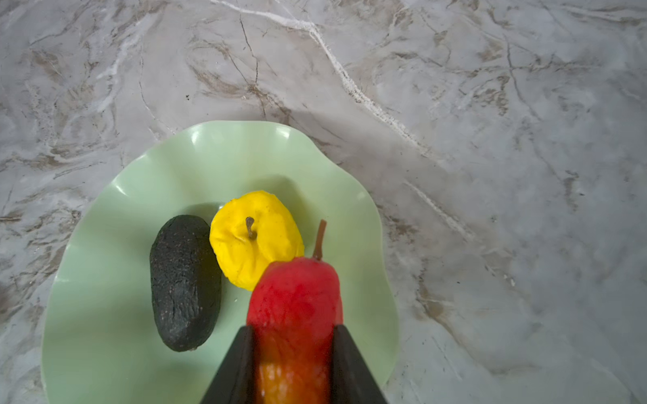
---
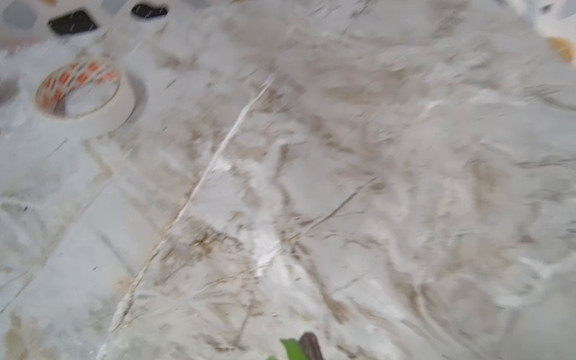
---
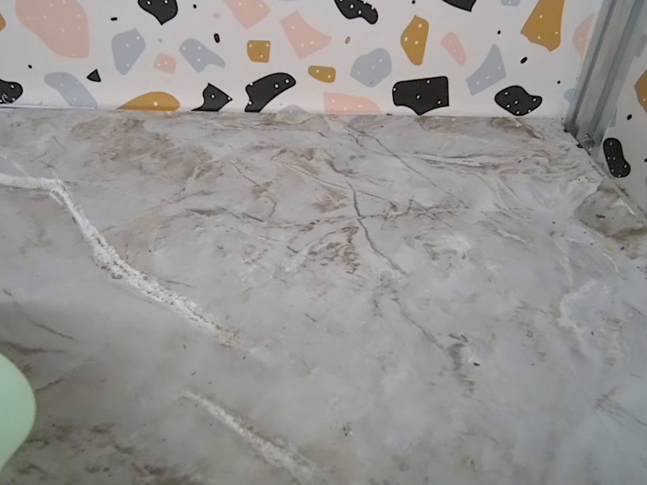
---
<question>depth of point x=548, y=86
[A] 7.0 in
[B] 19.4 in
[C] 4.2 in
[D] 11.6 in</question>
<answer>B</answer>
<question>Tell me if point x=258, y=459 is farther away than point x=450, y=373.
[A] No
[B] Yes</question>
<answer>A</answer>
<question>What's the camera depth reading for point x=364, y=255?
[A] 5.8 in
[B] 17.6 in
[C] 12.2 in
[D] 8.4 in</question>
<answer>C</answer>
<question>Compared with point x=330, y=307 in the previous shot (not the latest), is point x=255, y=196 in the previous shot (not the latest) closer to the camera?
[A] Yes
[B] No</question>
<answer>B</answer>
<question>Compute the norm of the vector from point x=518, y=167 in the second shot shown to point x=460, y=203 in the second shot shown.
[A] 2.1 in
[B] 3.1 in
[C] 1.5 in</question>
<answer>B</answer>
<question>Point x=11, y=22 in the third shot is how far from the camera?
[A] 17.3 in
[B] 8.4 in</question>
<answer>A</answer>
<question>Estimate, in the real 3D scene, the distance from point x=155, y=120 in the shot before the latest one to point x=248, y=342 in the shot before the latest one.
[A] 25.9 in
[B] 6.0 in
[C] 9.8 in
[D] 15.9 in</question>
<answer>C</answer>
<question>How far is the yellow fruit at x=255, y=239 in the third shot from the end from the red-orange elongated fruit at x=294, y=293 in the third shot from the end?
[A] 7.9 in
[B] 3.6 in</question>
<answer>B</answer>
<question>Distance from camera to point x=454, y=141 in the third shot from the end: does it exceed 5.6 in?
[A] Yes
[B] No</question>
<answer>A</answer>
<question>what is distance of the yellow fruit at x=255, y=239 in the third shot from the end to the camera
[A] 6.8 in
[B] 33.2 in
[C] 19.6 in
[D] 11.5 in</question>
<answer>A</answer>
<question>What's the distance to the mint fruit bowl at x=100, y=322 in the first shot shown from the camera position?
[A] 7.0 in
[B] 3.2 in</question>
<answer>A</answer>
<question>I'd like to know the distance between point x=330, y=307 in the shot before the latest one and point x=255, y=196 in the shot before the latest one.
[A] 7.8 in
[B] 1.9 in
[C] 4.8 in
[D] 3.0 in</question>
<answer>C</answer>
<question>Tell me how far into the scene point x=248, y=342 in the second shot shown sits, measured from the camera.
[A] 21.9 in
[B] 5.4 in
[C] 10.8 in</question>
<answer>C</answer>
